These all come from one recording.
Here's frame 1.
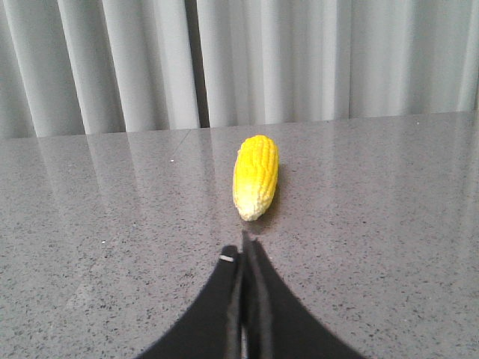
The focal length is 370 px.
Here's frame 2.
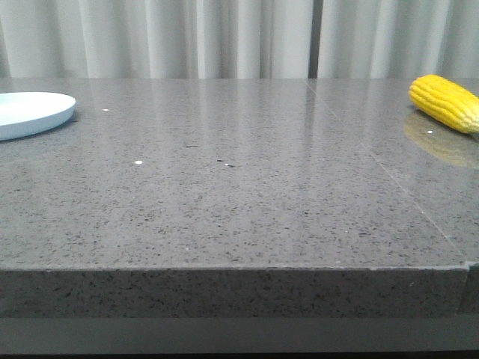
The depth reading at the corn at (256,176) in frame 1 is 0.367 m.
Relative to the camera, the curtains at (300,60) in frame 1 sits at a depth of 0.701 m.
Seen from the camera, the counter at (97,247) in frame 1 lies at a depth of 0.339 m.
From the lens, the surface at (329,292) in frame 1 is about 0.258 m away.
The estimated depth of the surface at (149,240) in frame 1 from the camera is 0.343 m.
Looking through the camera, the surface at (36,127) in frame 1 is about 0.763 m away.
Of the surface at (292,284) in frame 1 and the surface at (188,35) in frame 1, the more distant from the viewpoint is the surface at (188,35) in frame 1.
